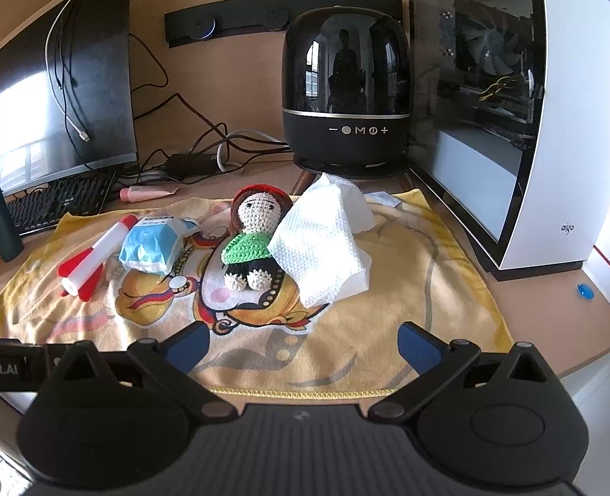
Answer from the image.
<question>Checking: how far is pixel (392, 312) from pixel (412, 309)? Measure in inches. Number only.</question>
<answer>0.8</answer>
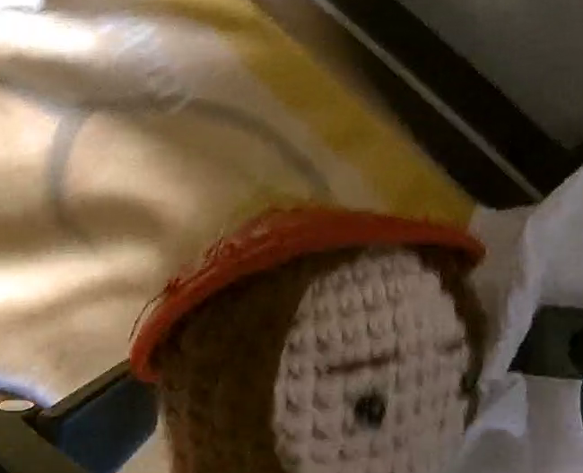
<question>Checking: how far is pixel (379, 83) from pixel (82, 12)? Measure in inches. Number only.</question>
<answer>3.9</answer>
